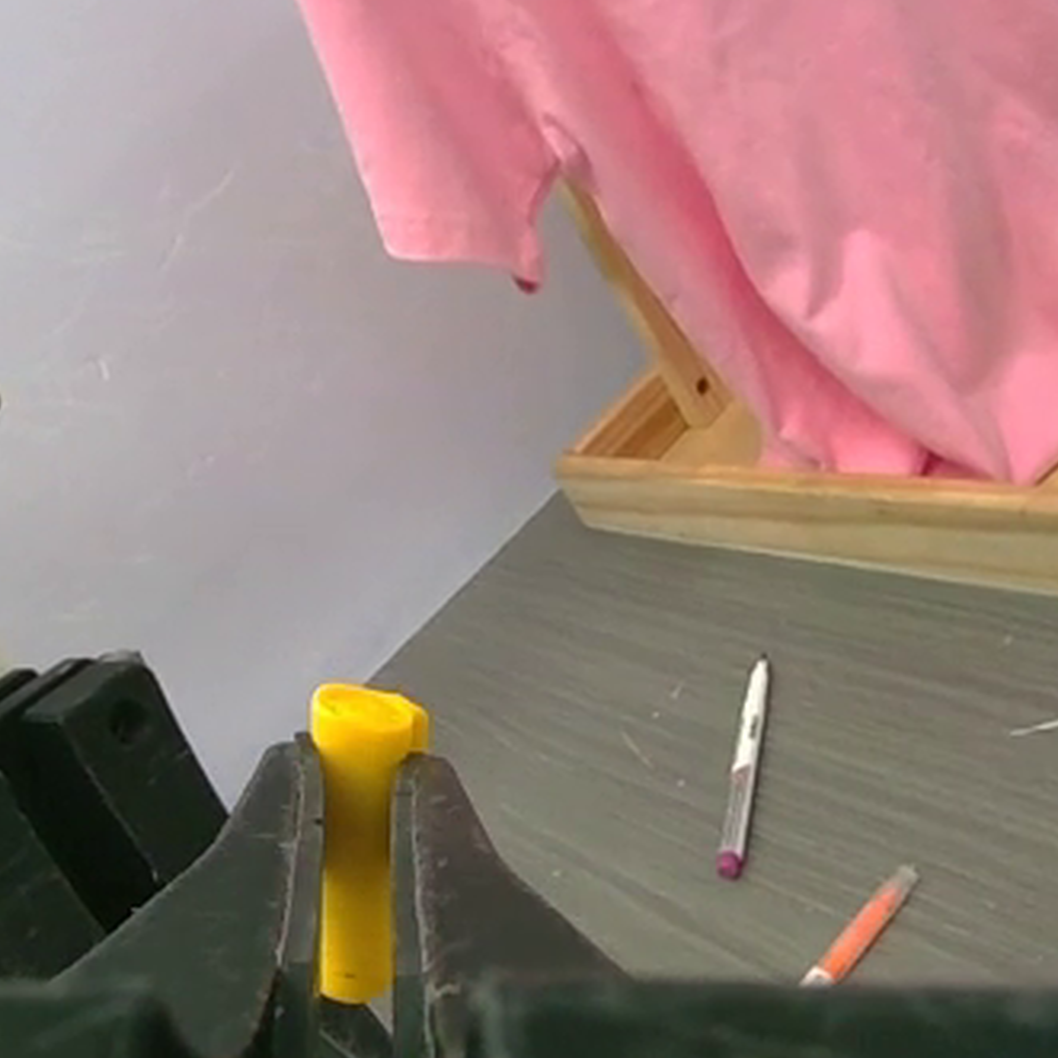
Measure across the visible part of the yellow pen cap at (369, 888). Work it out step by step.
Actual size ≈ 3.7 cm
Opposite edges: (369, 688), (369, 998)
Size in the image = 998 − 688 = 310 px
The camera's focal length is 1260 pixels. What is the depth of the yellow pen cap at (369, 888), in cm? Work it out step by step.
Depth = focal length × actual size ÷ size in the image = 1260 × 3.7 ÷ 310 = 15.0 cm
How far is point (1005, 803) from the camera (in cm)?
48.1
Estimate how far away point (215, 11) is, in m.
0.760
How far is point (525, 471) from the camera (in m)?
0.919
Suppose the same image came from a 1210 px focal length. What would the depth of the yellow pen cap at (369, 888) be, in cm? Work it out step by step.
Depth = focal length × actual size ÷ size in the image = 1210 × 3.7 ÷ 310 = 14.4 cm
